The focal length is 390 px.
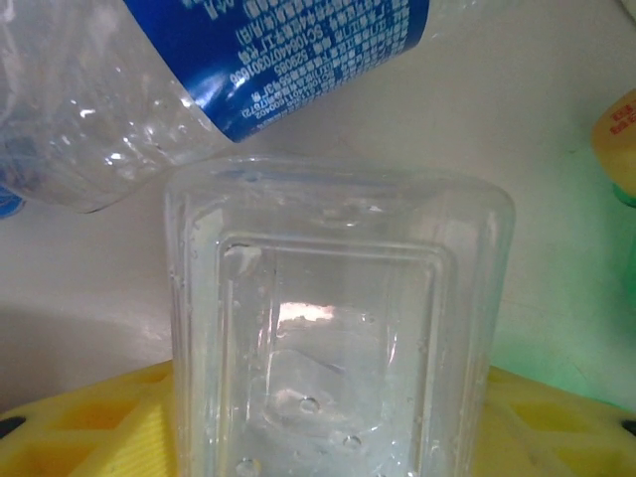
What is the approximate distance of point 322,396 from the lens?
7.2cm

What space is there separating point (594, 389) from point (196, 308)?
152 millimetres

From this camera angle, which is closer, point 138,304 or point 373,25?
point 373,25

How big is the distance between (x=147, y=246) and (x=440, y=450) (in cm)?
9.1

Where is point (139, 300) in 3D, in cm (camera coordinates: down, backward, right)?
(1.9, -11.7, -5.3)

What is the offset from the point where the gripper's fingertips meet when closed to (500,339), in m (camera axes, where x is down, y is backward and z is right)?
(0.001, -0.040, 0.062)

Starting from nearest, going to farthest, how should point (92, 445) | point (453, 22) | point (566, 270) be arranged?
1. point (92, 445)
2. point (453, 22)
3. point (566, 270)

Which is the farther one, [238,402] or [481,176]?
[481,176]

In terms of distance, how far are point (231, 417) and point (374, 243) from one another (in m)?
0.04

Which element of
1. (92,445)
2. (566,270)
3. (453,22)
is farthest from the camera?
(566,270)

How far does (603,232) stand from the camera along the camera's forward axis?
0.13m

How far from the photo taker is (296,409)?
0.07 m

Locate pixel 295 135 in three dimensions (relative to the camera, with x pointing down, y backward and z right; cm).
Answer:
(-2.9, -11.1, -0.6)

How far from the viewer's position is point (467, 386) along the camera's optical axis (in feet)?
0.24

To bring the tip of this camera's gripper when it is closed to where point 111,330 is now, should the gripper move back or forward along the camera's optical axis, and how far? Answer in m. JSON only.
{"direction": "forward", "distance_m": 0.025}

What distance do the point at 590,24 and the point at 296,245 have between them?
0.368ft

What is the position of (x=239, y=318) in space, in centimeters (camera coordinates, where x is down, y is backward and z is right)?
(1.5, -7.1, -1.4)

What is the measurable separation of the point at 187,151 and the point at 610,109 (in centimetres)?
10.2

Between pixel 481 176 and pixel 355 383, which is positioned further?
pixel 481 176

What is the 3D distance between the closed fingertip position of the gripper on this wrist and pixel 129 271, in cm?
6.5

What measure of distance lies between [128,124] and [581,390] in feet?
0.56

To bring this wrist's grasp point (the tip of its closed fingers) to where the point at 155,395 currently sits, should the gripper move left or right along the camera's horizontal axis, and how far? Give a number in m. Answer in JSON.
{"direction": "left", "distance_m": 0.031}

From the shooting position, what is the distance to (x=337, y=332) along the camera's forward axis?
72 mm

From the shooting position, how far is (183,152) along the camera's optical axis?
0.07 metres

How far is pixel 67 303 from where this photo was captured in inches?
4.53

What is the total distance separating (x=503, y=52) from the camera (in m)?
0.11

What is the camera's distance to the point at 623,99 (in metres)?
0.10
